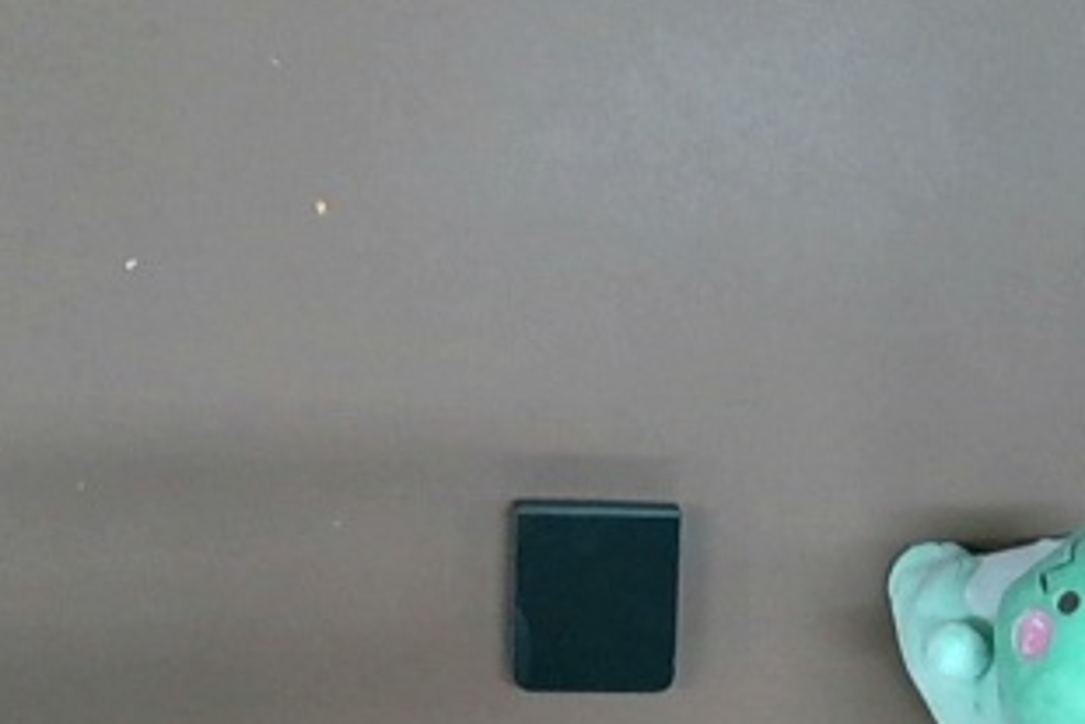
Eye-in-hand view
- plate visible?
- no
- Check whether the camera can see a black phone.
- yes
